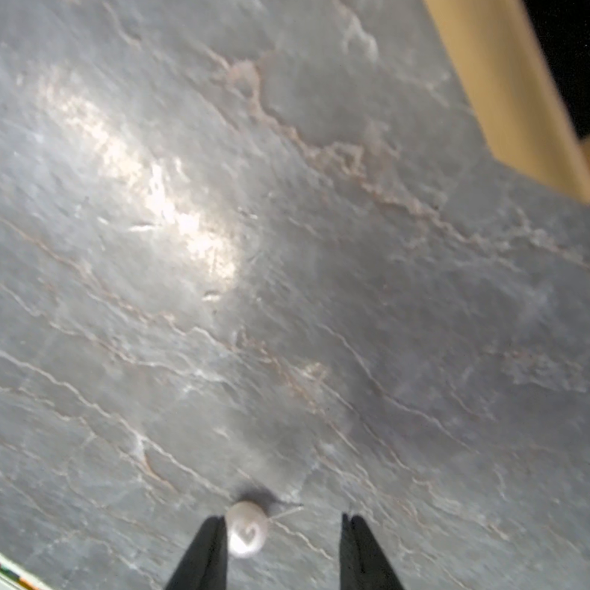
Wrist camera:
**Question:** gripper has to go right for the tan tray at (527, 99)?
a: Yes
b: No
**Answer:** a

**Question:** Estimate depth: the tan tray.
a: 26.7 centimeters
b: 15.0 centimeters
c: 8.4 centimeters
d: 4.7 centimeters
**Answer:** d

**Question:** up or down in the cam view to aim at the tan tray
a: down
b: up
**Answer:** b

